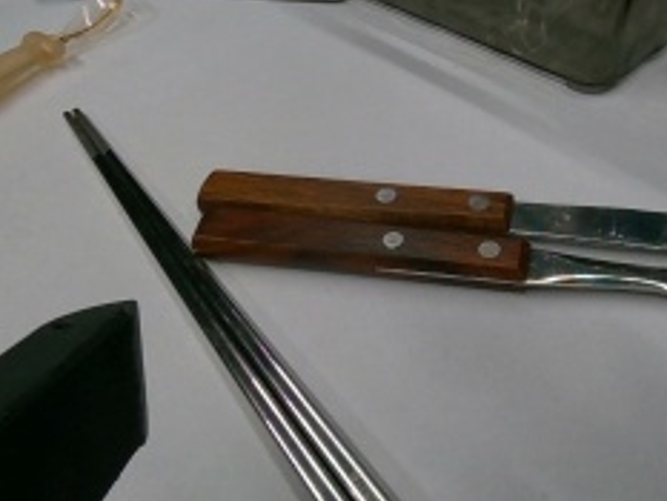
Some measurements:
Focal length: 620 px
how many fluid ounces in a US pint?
There are 16 US fluid ounces in a US pint.
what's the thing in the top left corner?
a light tan handle, partly in view
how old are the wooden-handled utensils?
can't tell from a photo
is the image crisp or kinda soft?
a bit soft and grainy
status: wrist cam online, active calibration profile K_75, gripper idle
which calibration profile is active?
The active calibration profile is K_75.
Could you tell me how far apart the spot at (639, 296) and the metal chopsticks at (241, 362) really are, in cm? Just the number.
11
